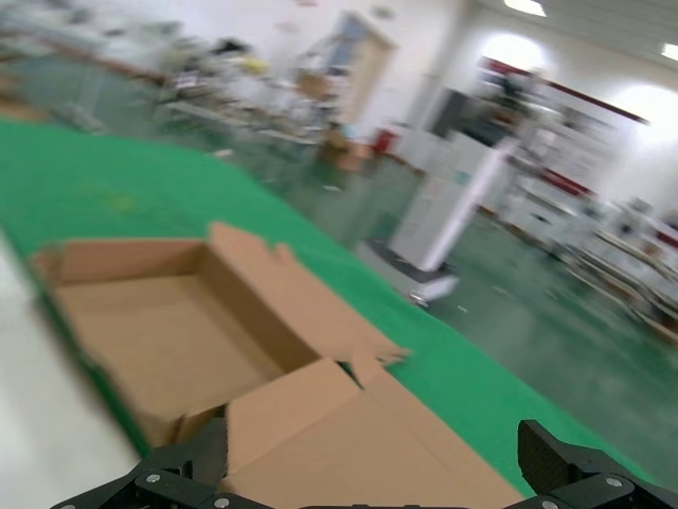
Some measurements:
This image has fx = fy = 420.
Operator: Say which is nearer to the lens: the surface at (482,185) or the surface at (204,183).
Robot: surface at (204,183)
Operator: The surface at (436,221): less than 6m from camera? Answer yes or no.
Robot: yes
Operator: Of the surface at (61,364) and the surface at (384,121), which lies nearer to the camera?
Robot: surface at (61,364)
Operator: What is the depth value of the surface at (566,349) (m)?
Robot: 3.42
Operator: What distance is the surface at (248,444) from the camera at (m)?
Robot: 0.31
